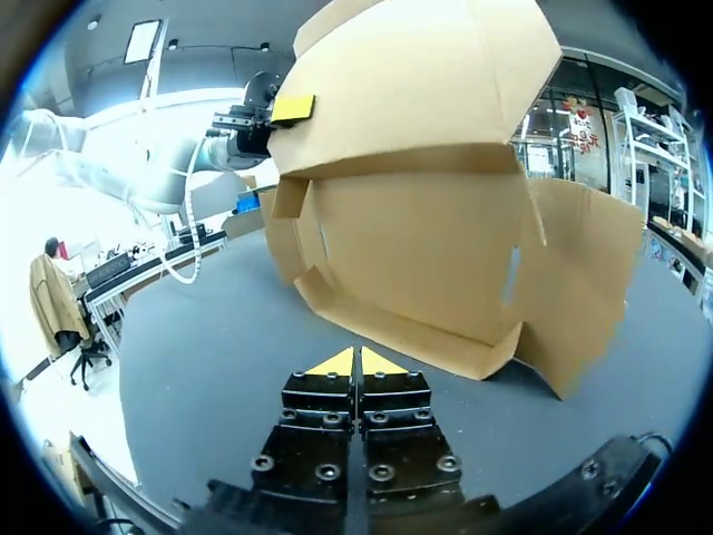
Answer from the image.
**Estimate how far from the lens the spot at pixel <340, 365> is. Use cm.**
It's about 10.0 centimetres away.

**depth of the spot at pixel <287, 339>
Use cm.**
It's 22.1 centimetres away.

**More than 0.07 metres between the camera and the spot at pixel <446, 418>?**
yep

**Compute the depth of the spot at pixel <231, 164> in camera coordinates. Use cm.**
That's 29.3 centimetres.

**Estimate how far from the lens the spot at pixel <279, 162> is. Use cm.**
Depth: 20.1 centimetres.

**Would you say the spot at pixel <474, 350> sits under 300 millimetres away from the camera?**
yep

